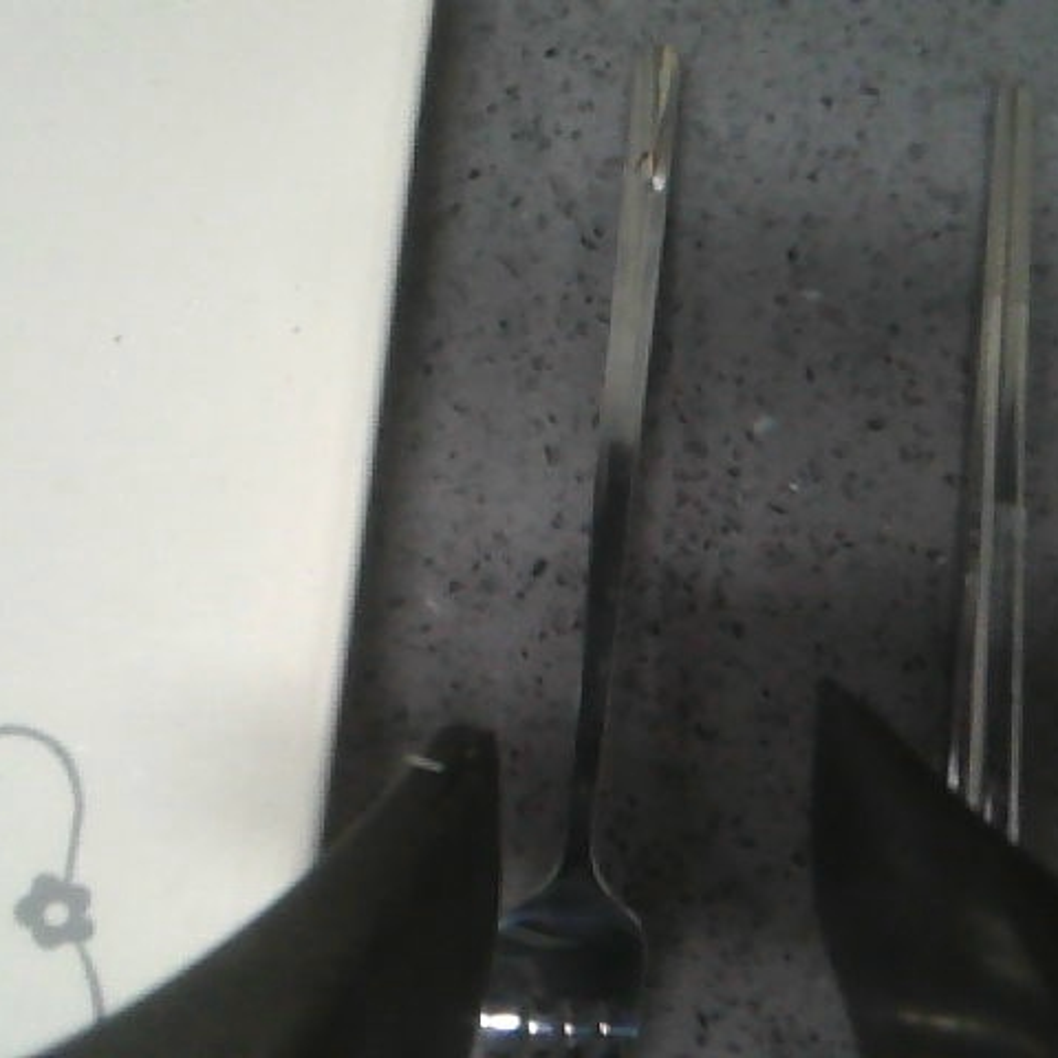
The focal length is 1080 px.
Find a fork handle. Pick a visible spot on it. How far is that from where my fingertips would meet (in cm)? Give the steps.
Where the fingertips would meet: at (669, 801), depth ~ 11.7 cm
Fork handle: at (655, 76), depth ~ 19.1 cm
Forward = object depth - fingertip depth = 19.1 - 11.7 = 7.4 cm
Right of the fingertips ~ -0.1 cm
Down from the fingertips ~ -10.7 cm
Straight-line distance = sqrt(forward**2 + right**2 + down**2) = sqrt(7.4**2 + (-0.1)**2 + (-10.7)**2) = 13.0 cm
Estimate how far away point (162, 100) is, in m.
0.182
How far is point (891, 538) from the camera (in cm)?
18.6
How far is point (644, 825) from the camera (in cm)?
18.0
